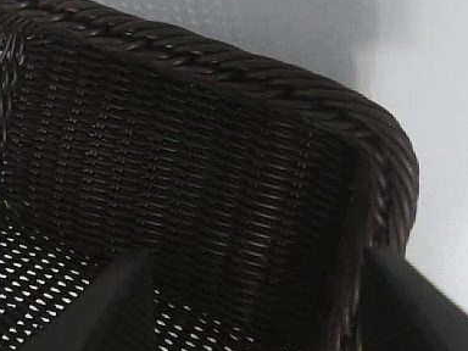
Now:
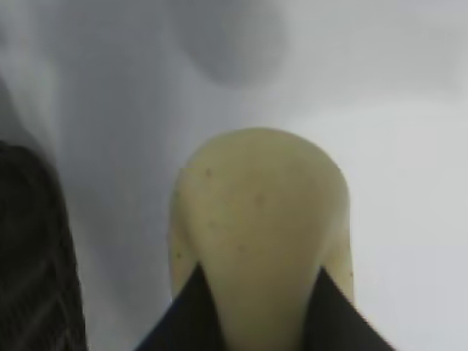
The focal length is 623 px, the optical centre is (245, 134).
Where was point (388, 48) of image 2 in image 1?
out of view
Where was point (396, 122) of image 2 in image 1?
out of view
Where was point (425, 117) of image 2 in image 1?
out of view
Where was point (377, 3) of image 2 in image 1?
out of view
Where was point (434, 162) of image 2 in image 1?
out of view
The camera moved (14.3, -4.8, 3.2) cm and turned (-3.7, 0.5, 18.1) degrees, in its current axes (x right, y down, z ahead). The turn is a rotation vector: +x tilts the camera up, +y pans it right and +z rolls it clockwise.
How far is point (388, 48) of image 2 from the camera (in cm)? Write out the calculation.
Match in image 1: out of view, so can't triangulate
Depth ≈ 22.4 cm
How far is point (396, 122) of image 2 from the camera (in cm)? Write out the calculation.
Match in image 1: out of view, so can't triangulate
Depth ≈ 22.9 cm
